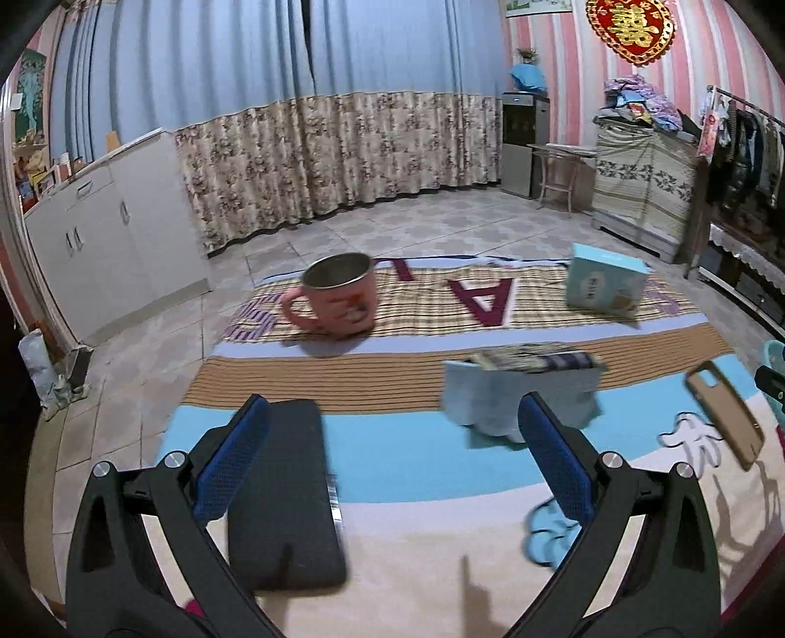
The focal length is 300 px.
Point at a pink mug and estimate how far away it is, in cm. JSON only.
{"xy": [338, 295], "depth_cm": 28.3}
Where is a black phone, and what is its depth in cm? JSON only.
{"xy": [284, 496], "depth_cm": 16.7}
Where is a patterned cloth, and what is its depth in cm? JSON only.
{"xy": [392, 462], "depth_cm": 20.3}
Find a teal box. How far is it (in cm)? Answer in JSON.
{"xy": [606, 285], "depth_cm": 30.8}
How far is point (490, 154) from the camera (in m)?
2.596
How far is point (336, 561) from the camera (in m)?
0.132
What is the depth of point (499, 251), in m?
1.582
